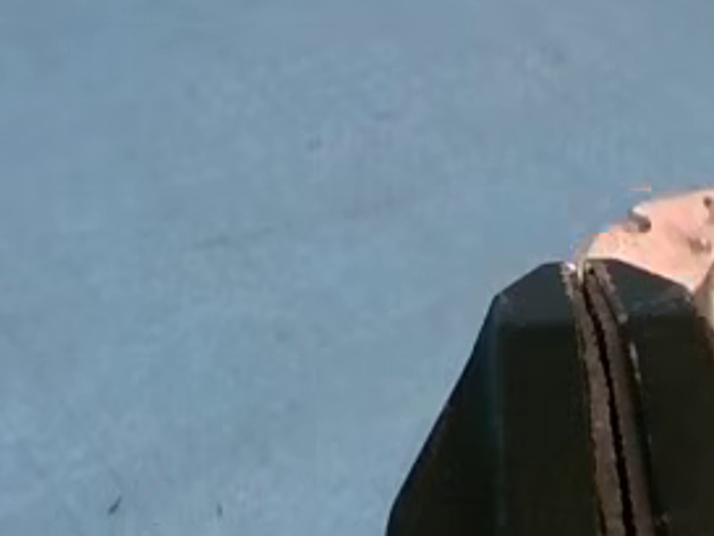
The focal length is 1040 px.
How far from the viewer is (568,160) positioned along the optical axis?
246 mm

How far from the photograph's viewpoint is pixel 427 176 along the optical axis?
241mm

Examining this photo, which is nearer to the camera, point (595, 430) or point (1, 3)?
point (595, 430)

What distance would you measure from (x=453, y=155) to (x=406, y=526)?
18.0cm

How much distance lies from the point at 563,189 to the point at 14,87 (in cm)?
13.2

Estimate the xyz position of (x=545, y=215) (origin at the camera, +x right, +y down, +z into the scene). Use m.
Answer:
(0.043, -0.012, 0.231)

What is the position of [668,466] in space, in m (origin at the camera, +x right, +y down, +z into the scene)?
(0.021, 0.013, 0.068)

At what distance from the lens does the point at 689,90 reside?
0.28 metres

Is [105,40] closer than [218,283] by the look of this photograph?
No

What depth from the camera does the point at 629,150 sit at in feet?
0.83

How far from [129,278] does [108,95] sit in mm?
62

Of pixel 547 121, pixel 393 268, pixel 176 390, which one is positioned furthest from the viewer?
pixel 547 121

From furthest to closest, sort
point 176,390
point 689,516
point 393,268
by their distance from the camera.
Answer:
point 393,268 > point 176,390 > point 689,516

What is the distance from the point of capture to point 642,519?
66 millimetres

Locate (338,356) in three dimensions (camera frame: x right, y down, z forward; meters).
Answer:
(-0.003, 0.017, 0.203)

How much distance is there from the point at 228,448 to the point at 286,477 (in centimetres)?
1.1

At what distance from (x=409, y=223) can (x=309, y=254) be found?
0.078ft

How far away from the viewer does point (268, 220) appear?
8.97 inches

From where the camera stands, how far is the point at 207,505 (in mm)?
177

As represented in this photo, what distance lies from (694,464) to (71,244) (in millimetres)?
169

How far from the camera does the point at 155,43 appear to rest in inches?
10.70

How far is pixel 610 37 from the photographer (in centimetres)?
29.3

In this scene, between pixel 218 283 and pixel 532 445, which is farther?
pixel 218 283
